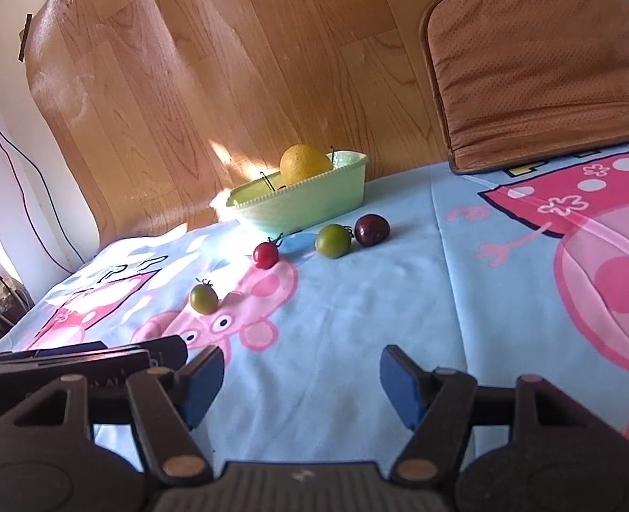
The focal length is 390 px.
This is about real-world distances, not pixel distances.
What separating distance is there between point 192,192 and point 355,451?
60.1 cm

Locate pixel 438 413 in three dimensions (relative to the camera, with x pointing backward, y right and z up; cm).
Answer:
(-7.6, 2.6, -3.3)

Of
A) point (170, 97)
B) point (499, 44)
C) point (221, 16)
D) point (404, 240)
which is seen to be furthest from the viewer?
point (170, 97)

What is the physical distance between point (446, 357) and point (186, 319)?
0.233 meters

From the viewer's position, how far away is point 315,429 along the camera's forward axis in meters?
0.180

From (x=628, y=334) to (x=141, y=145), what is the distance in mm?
727

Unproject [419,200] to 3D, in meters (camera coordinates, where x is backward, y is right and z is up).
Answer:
(-0.399, 0.110, 0.058)

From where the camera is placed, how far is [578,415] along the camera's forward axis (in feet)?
0.210

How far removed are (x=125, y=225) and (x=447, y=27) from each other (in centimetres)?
68.1

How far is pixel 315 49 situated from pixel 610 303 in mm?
492

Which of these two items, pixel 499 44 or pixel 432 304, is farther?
pixel 499 44

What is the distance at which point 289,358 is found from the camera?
235 mm

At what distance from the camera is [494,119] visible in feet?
1.640

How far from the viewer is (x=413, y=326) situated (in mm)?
220

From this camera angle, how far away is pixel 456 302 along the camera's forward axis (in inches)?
8.84

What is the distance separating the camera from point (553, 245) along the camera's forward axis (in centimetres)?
23.1

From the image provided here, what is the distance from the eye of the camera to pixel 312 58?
1.698 ft

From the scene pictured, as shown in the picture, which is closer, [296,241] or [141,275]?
[296,241]

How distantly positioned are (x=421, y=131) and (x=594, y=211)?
347 millimetres

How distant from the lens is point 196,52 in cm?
54.3

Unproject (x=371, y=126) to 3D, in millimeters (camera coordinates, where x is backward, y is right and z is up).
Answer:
(-565, 86, 193)

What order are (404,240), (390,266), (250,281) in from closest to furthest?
1. (390,266)
2. (404,240)
3. (250,281)

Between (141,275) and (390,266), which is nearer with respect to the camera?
(390,266)
